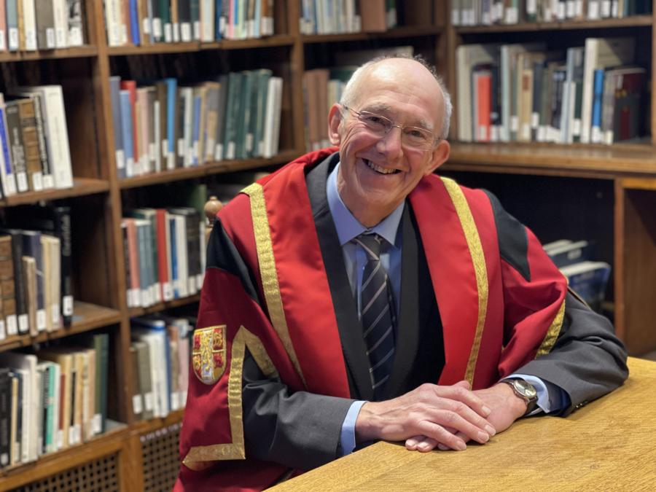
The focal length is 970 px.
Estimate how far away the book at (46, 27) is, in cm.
276.4
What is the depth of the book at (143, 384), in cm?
317.6
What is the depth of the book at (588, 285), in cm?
348.4
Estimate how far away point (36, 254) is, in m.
2.842
